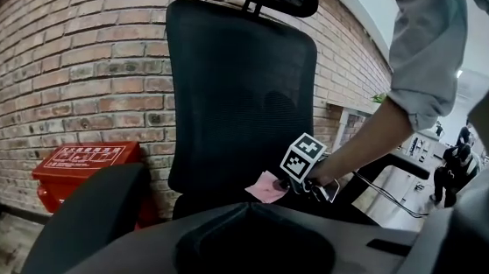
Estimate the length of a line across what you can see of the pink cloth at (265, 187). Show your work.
Actual span ≈ 8.8 cm
Edge pixels: (257, 179), (277, 200)
Apparent span = √((277 − 257)² + (200 − 179)²) = 29 px
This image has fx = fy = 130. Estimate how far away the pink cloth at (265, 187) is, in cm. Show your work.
Distance from the camera = focal length × actual span ÷ apparent span = 130 × 8.8 ÷ 29 = 39.4 cm
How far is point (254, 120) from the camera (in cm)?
37.7
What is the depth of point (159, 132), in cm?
43.2
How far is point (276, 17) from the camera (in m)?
0.449
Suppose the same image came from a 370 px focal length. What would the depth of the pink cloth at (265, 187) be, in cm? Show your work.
Distance from the camera = focal length × actual span ÷ apparent span = 370 × 8.8 ÷ 29 = 112.3 cm
